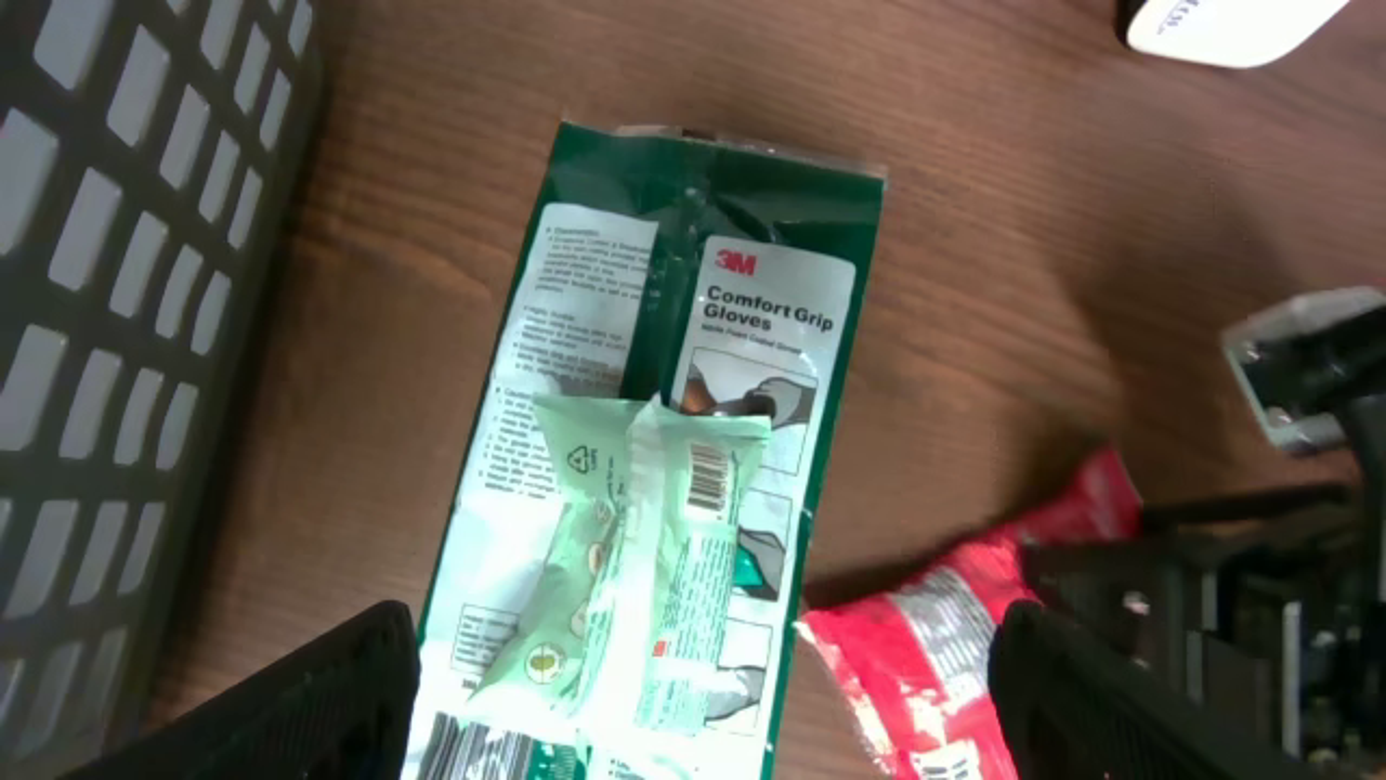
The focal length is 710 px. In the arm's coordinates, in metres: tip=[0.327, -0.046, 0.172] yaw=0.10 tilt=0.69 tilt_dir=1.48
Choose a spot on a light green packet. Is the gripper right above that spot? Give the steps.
Light green packet: at (594, 683)
Spot straight below the gripper: (630, 588)
Offset right in the picture ≈ -0.010 m
Offset up in the picture ≈ -0.028 m
Picture right, in the arm's axes = (cos(yaw), sin(yaw)) = (cos(0.10), sin(0.10)) = (0.995, 0.100)
Picture up, in the arm's axes = (-sin(yaw), cos(yaw)) = (-0.100, 0.995)
Move = offset right × picture right + offset up × picture up = -0.010 × (0.995, 0.100) + (-0.028) × (-0.100, 0.995) = (-0.007, -0.029) m
Target = tip + move = (0.327, -0.046) + (-0.007, -0.029) = (0.320, -0.075) m
Distance to move = √((-0.007)² + (-0.029)²) = 0.030 m
Lined up (within 0.02 m)? 0.030 ≥ 0.02, so no
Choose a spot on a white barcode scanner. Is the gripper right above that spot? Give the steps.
White barcode scanner: at (1235, 33)
Spot straight below the gripper: (630, 588)
Offset right in the picture ≈ 0.283 m
Offset up in the picture ≈ 0.256 m
Picture right, in the arm's axes = (cos(yaw), sin(yaw)) = (cos(0.10), sin(0.10)) = (0.995, 0.100)
Picture up, in the arm's axes = (-sin(yaw), cos(yaw)) = (-0.100, 0.995)
Move = offset right × picture right + offset up × picture up = 0.283 × (0.995, 0.100) + 0.256 × (-0.100, 0.995) = (0.256, 0.283) m
Target = tip + move = (0.327, -0.046) + (0.256, 0.283) = (0.583, 0.237) m
Distance to move = √(0.256² + 0.283²) = 0.382 m
Lined up (within 0.02 m)? 0.382 ≥ 0.02, so no
